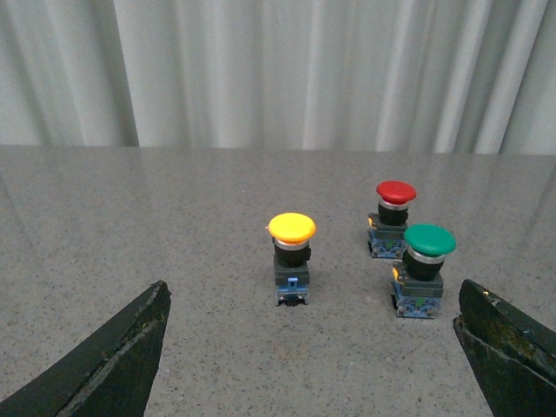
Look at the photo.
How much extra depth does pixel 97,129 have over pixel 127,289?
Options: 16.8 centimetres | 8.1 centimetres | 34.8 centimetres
34.8 centimetres
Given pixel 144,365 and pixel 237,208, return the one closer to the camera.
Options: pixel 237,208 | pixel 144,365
pixel 144,365
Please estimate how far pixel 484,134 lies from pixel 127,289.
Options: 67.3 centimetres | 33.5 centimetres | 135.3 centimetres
67.3 centimetres
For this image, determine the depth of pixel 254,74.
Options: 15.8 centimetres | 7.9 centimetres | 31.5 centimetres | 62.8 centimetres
62.8 centimetres
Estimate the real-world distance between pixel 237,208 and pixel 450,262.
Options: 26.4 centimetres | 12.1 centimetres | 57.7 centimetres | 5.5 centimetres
26.4 centimetres
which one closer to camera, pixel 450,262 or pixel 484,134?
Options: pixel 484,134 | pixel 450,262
pixel 450,262
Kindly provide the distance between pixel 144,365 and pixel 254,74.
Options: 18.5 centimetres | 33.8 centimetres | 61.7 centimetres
61.7 centimetres
